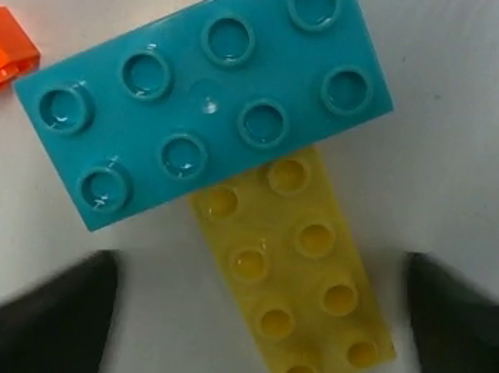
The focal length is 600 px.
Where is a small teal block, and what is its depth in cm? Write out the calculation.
Position in the image: (259, 71)
Edges: (51, 158), (364, 27)
Span in pixels = √((364 - 51)² + (158 - 27)²) = 339 px
Real span ≈ 6.2 cm
Distance from the camera = focal length · real span / span in pixels = 600 · 6.2 / 339 = 11.0 cm
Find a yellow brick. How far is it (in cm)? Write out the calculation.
Position in the image: (273, 227)
Edges: (236, 299), (355, 250)
Span in pixels = √((355 - 236)² + (299 - 250)²) = 129 px
Real span ≈ 3.0 cm
Distance from the camera = focal length · real span / span in pixels = 600 · 3.0 / 129 = 14.0 cm
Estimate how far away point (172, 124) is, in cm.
10.9
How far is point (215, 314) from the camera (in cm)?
15.6
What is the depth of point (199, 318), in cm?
15.7
